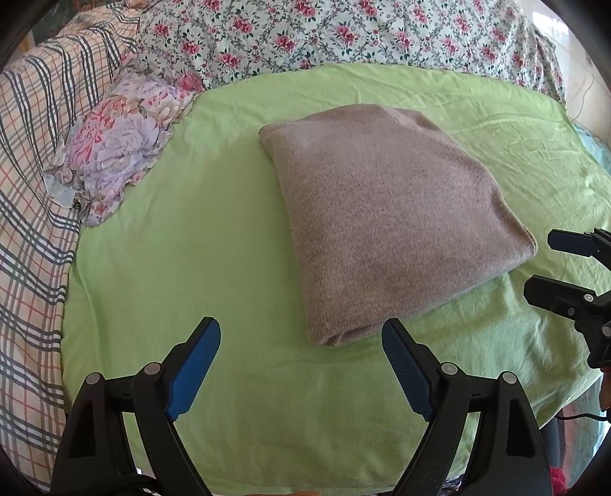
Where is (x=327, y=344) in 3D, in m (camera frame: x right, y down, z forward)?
(0.018, 0.061, 0.152)

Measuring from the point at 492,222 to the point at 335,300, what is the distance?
0.565 ft

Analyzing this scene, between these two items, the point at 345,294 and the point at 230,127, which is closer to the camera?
the point at 345,294

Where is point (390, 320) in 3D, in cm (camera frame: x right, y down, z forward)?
(4.3, 3.1, 10.5)

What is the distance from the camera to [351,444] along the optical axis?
12.2cm

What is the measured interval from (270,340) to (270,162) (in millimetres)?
237

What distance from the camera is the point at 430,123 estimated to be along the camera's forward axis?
259 millimetres

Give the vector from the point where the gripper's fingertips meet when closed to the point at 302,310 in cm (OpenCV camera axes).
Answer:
(0.2, 0.9, 5.4)

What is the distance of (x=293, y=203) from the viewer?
18.2 cm

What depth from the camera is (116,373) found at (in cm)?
16.3

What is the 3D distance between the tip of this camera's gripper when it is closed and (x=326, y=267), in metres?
0.038

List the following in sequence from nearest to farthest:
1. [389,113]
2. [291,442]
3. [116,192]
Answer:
[291,442] < [389,113] < [116,192]

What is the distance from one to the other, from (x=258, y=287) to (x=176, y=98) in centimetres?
55.7

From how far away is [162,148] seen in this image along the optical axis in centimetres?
41.1

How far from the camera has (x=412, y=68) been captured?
384 mm

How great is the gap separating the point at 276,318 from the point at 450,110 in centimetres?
50.7

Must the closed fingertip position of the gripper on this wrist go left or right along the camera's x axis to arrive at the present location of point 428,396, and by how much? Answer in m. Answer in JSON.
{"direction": "right", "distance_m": 0.043}

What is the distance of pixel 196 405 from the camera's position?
0.150 meters

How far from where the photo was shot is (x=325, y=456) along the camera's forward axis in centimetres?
12.0

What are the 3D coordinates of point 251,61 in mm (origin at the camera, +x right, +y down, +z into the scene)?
(-121, -471, 416)

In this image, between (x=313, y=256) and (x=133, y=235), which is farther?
(x=133, y=235)

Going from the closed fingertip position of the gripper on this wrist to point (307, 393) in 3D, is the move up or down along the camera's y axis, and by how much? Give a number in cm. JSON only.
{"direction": "down", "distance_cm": 6.3}

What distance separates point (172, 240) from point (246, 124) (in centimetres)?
26.8

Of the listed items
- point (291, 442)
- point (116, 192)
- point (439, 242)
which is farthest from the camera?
point (116, 192)

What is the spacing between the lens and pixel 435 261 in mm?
147

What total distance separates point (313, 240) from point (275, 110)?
35.6cm

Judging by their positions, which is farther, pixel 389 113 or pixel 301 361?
pixel 389 113
